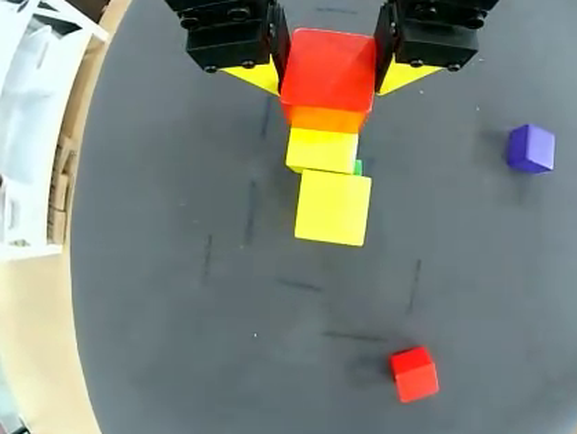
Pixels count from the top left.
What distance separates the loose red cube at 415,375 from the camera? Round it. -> The loose red cube at 415,375 sits about 18 cm away.
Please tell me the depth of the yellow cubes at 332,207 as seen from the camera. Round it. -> 12 cm.
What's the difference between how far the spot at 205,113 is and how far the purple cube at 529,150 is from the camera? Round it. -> Something like 7 cm.
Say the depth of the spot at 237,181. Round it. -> Roughly 22 cm from the viewpoint.
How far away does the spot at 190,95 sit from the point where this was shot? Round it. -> The spot at 190,95 sits about 22 cm away.
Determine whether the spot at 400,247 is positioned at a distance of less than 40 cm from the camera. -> Yes.
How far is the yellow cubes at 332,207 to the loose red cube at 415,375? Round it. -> About 15 cm, straight-line.
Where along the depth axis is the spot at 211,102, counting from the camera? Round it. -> About 22 cm from the camera.
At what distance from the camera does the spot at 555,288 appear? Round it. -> About 18 cm.
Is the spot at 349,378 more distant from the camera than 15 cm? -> Yes.
